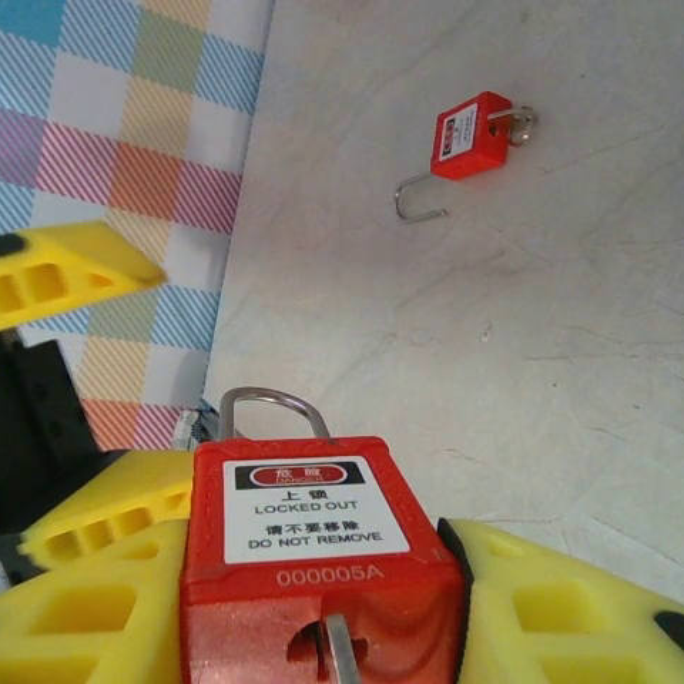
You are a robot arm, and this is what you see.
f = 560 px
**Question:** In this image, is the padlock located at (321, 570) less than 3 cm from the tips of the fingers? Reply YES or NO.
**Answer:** YES

